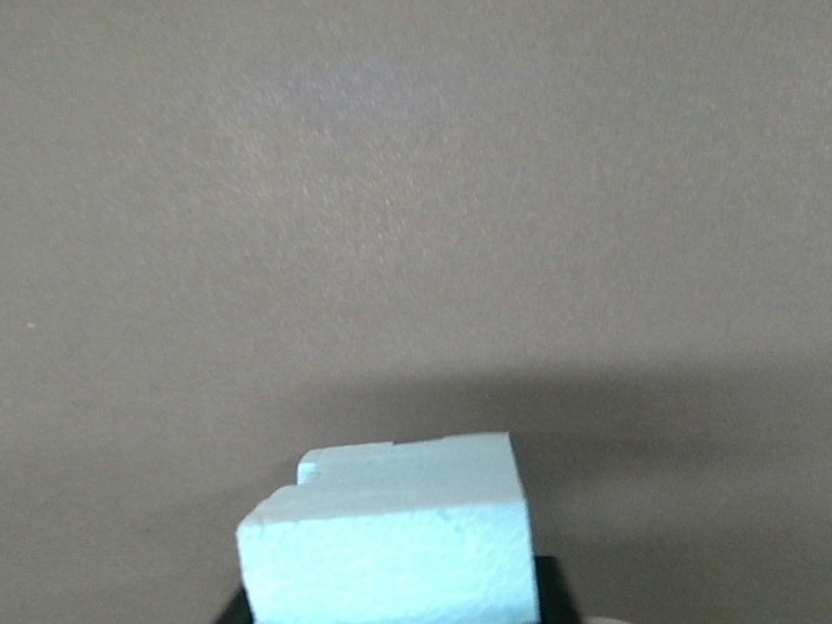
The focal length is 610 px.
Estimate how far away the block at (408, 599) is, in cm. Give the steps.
Actual span: about 5.7 cm
Opposite edges: (254, 615), (536, 586)
Span in pixels = sqrt((536 - 254)^2 + (615 - 586)^2) = 283 px
Depth = focal length * actual span / span in pixels = 610 * 5.7 / 283 = 12.3 cm
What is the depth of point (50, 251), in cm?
17.2
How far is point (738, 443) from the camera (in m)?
0.174
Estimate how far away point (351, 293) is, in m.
0.172
